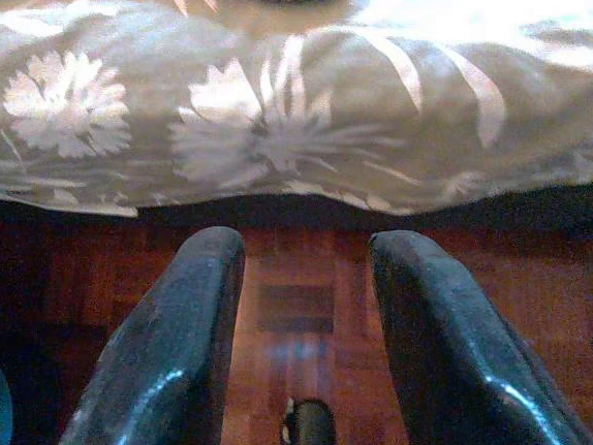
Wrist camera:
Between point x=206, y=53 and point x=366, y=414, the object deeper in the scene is point x=366, y=414.
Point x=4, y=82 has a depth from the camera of 31.5 centimetres.
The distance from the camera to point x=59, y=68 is 31.0 centimetres.
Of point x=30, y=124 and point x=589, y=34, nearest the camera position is point x=589, y=34.
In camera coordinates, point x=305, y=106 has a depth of 31.3 centimetres.
